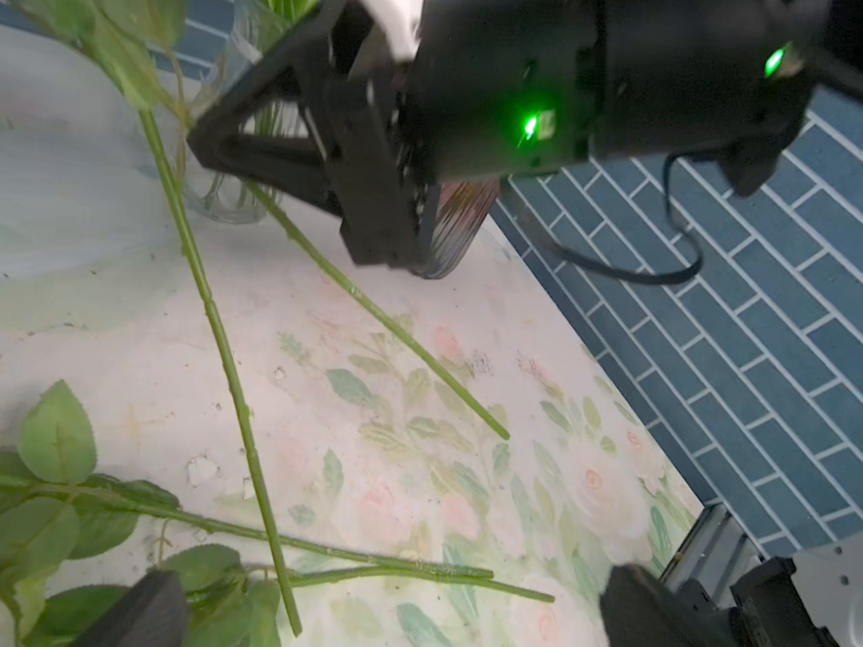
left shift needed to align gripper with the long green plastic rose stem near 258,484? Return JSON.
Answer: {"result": true}
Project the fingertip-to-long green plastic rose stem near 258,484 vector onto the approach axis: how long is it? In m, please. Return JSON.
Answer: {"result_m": 0.158}
